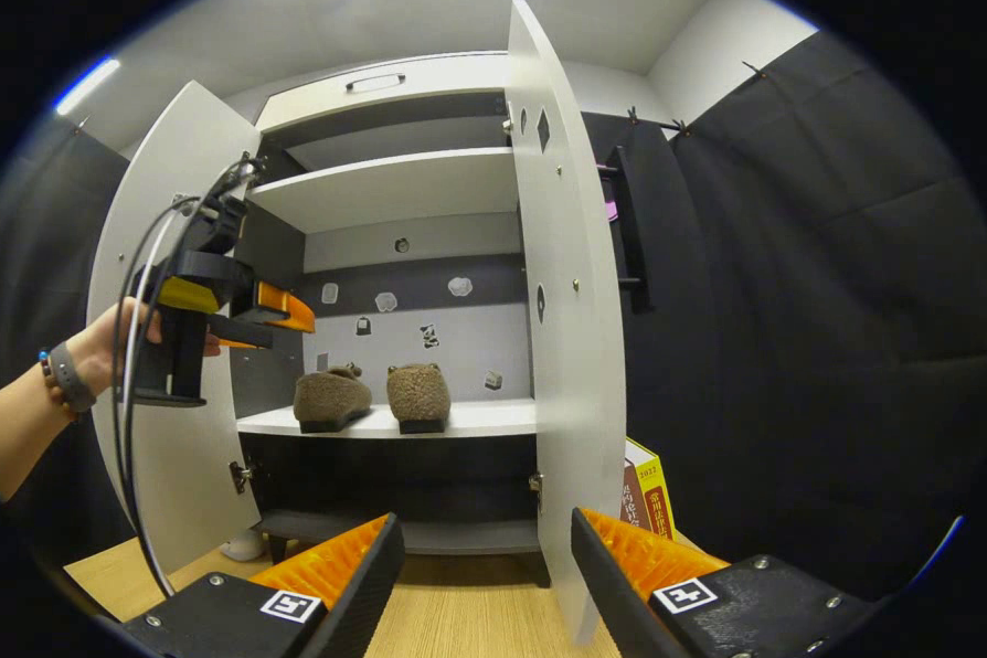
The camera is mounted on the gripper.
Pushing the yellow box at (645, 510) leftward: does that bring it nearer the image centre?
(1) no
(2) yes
(2) yes
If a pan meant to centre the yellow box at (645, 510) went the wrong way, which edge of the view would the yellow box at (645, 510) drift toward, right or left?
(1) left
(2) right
(2) right
